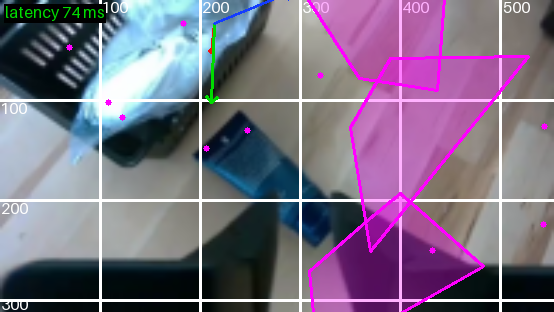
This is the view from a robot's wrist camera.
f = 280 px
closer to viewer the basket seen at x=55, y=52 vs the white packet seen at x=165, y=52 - the white packet
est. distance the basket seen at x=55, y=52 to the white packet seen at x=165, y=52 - 3.8 inches
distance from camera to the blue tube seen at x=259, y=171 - 7.0 inches
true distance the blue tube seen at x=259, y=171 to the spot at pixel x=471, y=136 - 6.1 inches
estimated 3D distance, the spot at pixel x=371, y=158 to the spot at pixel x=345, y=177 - 0.9 inches
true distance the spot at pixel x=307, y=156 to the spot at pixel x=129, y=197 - 5.0 inches
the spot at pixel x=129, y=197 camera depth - 7.6 inches
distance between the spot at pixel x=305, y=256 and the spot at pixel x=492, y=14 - 9.6 inches
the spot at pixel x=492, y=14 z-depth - 8.9 inches
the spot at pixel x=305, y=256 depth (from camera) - 7.2 inches
